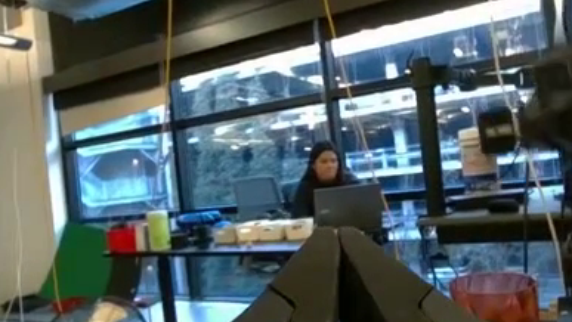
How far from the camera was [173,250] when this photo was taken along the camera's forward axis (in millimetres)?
2541

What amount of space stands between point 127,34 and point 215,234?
245.3cm

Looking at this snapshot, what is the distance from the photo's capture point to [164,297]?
302.6 cm

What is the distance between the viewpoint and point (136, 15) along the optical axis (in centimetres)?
421.7

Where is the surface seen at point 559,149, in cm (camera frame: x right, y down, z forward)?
(32.2, -1.3, 55.4)

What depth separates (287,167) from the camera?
3849 millimetres

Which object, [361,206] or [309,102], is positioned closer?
[361,206]

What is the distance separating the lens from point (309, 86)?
3740 millimetres

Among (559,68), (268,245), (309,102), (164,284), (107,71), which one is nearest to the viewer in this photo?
(559,68)

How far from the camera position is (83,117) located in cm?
469.9

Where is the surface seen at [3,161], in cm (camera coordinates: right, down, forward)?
(-258.9, 0.8, 439.7)

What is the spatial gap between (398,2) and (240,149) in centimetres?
170.4

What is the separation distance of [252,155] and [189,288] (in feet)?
4.075

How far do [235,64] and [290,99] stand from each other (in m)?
0.585

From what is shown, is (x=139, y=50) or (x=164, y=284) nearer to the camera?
(x=164, y=284)

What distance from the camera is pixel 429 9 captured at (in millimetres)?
3306

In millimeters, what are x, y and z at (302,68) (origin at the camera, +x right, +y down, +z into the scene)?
(128, -724, 3764)

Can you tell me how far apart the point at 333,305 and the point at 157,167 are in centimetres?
448.6

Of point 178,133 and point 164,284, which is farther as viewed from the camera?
point 178,133

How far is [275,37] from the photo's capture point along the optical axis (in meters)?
3.813

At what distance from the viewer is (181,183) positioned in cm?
429.9

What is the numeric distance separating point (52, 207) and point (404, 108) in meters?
3.492

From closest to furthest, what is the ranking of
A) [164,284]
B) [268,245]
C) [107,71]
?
[268,245] → [164,284] → [107,71]
